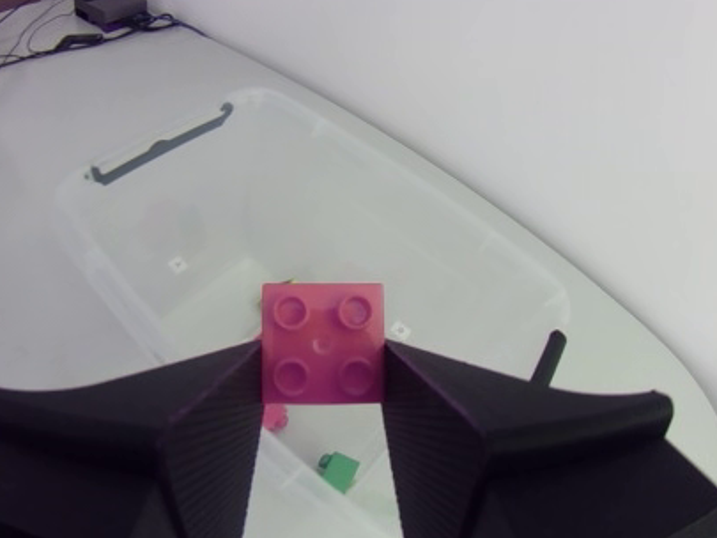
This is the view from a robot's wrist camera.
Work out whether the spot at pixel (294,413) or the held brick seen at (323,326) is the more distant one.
The spot at pixel (294,413).
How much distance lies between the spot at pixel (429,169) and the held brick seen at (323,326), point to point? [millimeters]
509 millimeters.
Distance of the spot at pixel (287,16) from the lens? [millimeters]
576 millimeters.
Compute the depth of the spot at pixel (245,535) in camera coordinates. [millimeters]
254 millimeters.
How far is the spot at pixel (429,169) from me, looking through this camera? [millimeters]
568 millimeters.
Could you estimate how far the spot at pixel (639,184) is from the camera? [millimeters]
408 millimeters.
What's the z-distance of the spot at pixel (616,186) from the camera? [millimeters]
432 millimeters.
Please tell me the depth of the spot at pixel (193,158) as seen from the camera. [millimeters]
276 millimeters.
